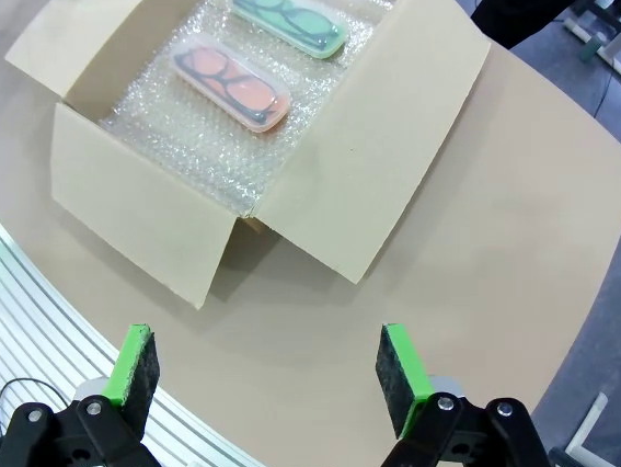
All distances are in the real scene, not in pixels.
[INFO] spatial distance point x=541, y=416 to point x=541, y=466: 142 centimetres
[INFO] estimated 3D distance, point x=207, y=25 to point x=607, y=448: 183 centimetres
[INFO] foreground pick, point x=607, y=448 vs point x=207, y=25: point x=207, y=25
[INFO] estimated depth of point x=338, y=150: 35 centimetres
